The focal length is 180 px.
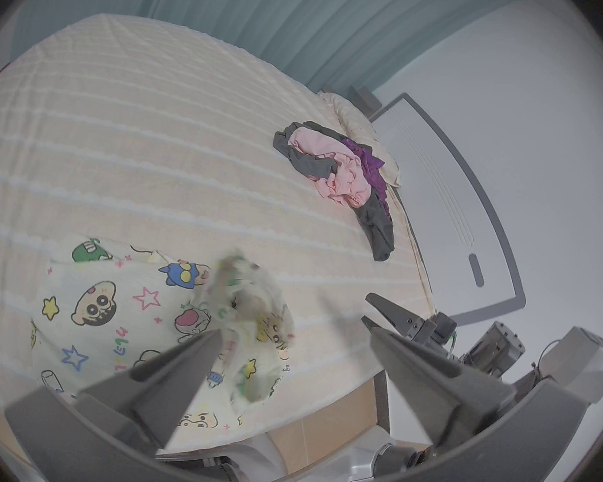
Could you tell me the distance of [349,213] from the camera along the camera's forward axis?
550 mm

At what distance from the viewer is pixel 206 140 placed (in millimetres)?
310

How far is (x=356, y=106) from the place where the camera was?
49.58 inches

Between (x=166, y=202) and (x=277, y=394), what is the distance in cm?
32.7

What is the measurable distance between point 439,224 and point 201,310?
1051mm

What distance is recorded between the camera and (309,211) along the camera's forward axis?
1.396 ft

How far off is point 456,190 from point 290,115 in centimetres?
88.0

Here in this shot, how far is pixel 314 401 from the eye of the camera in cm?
24.7

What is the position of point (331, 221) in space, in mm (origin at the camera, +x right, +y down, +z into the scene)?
(79, -50, 468)

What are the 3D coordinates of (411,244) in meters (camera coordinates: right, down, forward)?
(0.589, 0.018, 0.883)

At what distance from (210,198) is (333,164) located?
332 millimetres

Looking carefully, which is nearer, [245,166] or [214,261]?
[214,261]

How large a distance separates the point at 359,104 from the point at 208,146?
4.819ft

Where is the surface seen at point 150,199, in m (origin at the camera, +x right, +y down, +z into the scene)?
(-0.215, -0.061, 0.207)

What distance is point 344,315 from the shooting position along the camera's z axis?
0.367 metres

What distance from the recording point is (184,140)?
275mm

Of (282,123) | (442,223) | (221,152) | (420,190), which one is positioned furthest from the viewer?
(420,190)

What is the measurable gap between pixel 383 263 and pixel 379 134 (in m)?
1.056

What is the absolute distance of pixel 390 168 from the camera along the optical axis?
3.071ft

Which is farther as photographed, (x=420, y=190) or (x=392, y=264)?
(x=420, y=190)

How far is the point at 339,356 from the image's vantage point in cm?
31.6

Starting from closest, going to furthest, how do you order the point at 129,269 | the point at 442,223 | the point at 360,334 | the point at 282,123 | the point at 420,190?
1. the point at 129,269
2. the point at 360,334
3. the point at 282,123
4. the point at 442,223
5. the point at 420,190

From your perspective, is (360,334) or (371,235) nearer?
(360,334)
